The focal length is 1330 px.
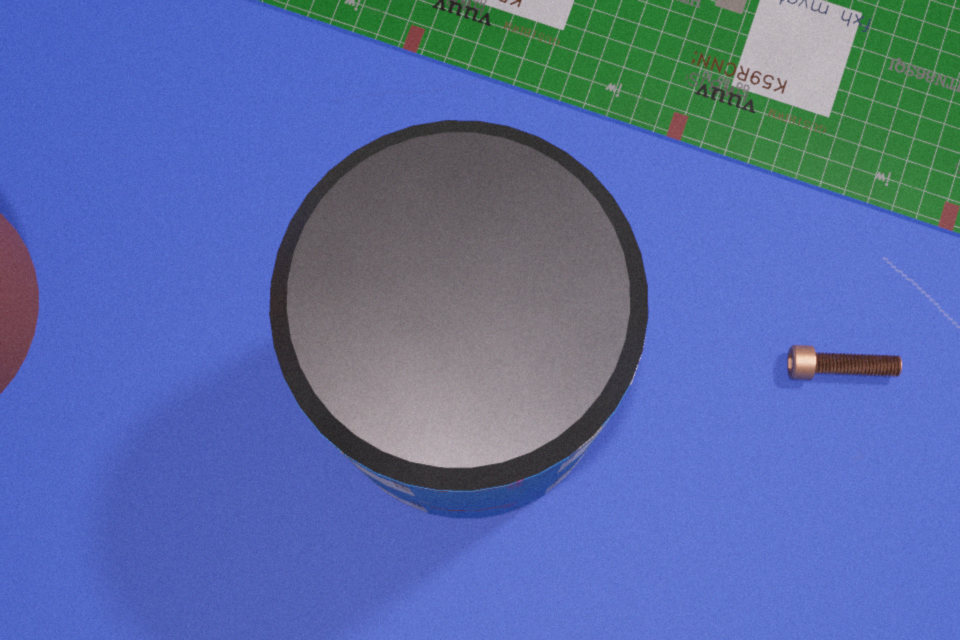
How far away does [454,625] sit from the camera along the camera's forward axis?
0.350 m

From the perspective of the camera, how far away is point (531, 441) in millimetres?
250

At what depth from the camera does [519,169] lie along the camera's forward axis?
0.854 ft

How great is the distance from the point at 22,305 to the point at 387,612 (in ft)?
0.417

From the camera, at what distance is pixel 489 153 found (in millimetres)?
261

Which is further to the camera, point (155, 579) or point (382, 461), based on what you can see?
point (155, 579)

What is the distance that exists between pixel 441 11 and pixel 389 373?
3.214 feet

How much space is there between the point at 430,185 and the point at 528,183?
19mm

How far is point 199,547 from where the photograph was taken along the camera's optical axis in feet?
1.164

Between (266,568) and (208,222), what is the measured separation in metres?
0.097

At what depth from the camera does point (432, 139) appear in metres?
0.262

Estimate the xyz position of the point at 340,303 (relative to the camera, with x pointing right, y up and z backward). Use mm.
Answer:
(-27, 3, -255)

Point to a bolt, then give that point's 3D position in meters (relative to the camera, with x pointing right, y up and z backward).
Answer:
(840, 363), at (0.096, -0.012, -0.356)

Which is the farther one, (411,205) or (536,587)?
(536,587)

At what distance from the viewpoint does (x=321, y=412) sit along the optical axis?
25.2cm

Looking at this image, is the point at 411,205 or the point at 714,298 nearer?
the point at 411,205

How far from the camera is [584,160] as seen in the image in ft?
1.232

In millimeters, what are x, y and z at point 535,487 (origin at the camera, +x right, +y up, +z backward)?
(12, -37, -292)
